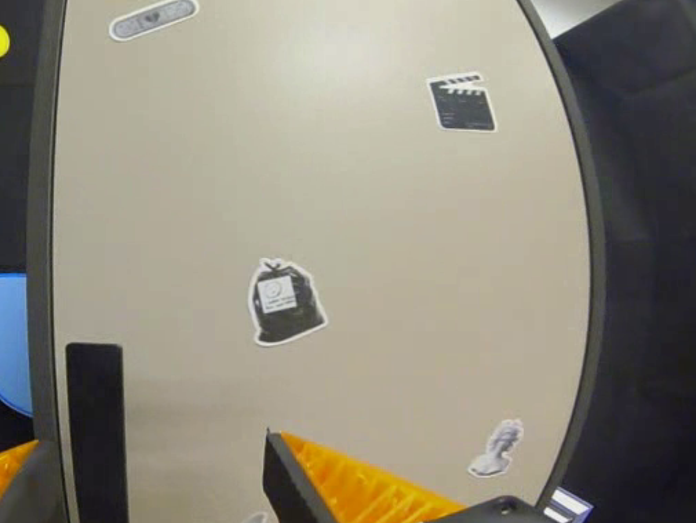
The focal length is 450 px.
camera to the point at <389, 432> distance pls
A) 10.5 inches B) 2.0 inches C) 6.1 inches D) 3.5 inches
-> A
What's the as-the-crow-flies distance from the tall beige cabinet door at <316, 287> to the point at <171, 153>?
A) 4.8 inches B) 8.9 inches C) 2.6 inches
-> A
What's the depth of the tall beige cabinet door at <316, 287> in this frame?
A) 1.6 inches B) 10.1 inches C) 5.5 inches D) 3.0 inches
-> B
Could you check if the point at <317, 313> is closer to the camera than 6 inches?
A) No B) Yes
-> A
